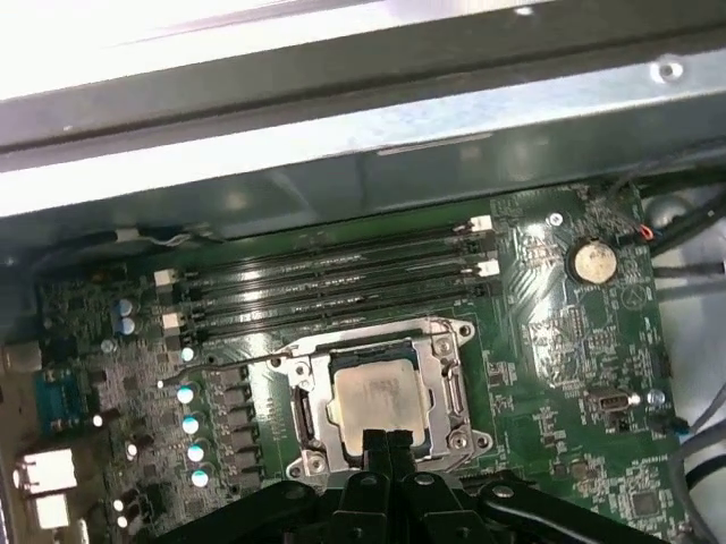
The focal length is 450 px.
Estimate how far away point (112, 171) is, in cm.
7.3
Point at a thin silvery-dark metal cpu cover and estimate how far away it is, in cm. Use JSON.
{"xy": [453, 387], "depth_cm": 21.4}
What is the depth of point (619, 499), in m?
0.22
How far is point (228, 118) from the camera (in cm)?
7.2
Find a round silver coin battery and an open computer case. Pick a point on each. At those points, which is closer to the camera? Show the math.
Round silver coin battery: at (592, 261), depth: about 21.3 cm
Open computer case: at (342, 149), depth: about 7.3 cm
Compare the depths: 7.3 < 21.3
Closer to the camera: open computer case
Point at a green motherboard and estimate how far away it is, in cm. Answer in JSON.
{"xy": [545, 341], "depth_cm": 22.0}
